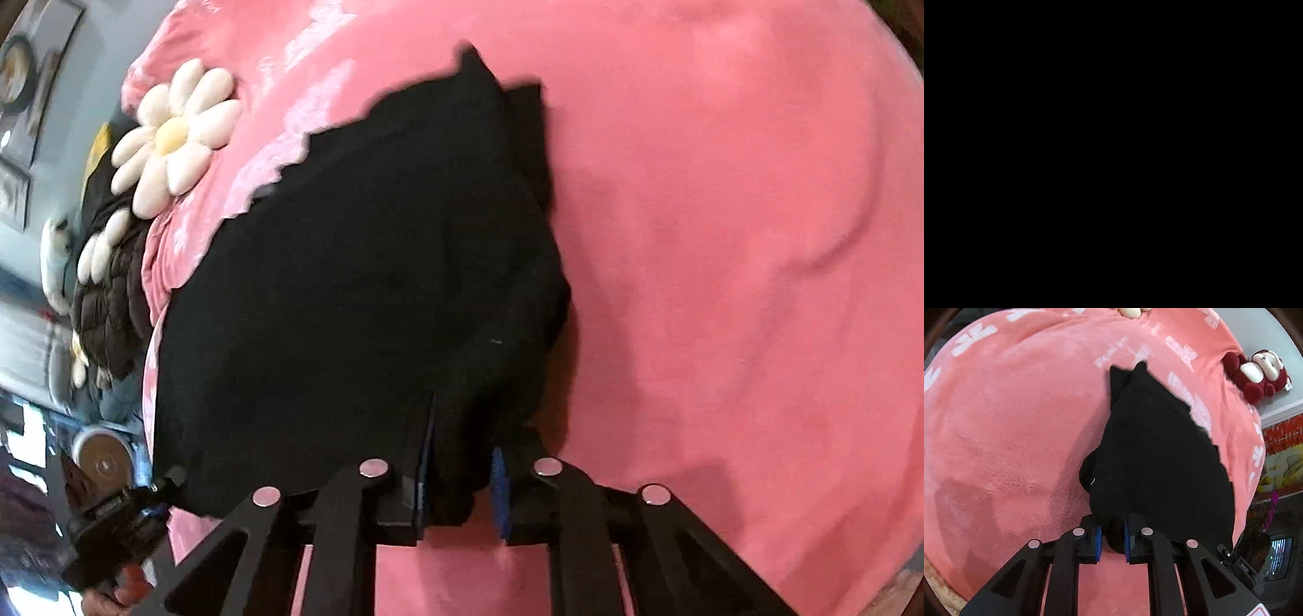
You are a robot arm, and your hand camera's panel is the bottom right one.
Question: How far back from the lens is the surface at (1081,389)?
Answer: approximately 0.155 meters

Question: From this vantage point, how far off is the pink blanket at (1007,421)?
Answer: approximately 0.113 meters

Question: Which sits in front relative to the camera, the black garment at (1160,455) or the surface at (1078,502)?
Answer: the surface at (1078,502)

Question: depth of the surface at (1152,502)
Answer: approximately 0.159 meters

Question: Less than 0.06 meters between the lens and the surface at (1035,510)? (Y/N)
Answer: N

